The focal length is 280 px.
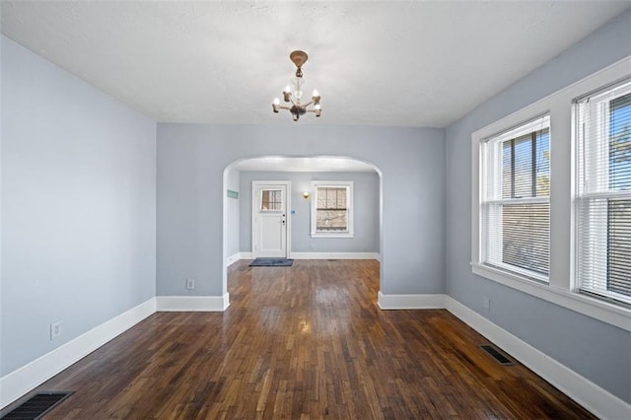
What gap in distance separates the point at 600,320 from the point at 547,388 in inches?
27.6

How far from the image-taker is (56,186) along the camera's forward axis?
92.2 inches

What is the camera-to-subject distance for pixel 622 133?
1.81m

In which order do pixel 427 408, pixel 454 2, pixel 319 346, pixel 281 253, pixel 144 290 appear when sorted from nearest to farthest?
pixel 454 2 → pixel 427 408 → pixel 319 346 → pixel 144 290 → pixel 281 253

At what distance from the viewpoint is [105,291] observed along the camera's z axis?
2912 mm

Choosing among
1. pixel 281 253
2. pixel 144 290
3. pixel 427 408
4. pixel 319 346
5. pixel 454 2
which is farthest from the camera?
pixel 281 253

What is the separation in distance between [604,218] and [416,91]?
71.2 inches

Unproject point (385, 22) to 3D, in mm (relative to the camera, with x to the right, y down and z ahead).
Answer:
(449, -1196, 1792)

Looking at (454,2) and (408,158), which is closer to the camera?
(454,2)

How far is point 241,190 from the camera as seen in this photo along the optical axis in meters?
7.89

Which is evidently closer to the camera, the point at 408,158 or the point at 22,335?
the point at 22,335

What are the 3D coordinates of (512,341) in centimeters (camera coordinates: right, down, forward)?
(184, 123, 263)

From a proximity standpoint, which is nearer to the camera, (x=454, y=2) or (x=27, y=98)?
(x=454, y=2)

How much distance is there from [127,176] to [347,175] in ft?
18.6

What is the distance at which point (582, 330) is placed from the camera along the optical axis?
1.98 m

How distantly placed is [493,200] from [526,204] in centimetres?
43

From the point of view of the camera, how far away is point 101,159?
112 inches

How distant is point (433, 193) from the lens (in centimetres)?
399

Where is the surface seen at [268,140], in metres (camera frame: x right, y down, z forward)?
(-0.65, -0.97, 3.91)

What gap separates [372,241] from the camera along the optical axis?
26.1 ft

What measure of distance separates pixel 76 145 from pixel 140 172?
97 cm

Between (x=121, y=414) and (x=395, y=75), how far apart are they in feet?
10.8

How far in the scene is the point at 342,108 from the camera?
3.29m
